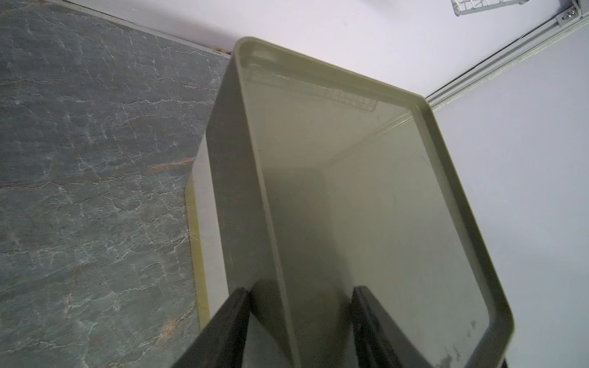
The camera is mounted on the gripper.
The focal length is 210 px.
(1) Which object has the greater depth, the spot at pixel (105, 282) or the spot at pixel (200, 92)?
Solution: spot at pixel (200, 92)
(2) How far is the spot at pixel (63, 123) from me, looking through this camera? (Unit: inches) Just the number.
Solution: 8.5
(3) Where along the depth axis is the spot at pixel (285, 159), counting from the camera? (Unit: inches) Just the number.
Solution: 4.2
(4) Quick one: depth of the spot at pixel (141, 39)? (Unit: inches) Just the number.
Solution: 11.2
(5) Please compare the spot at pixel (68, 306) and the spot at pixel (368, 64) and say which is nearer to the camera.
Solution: spot at pixel (68, 306)
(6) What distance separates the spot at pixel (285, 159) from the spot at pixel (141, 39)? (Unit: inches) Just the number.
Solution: 12.8
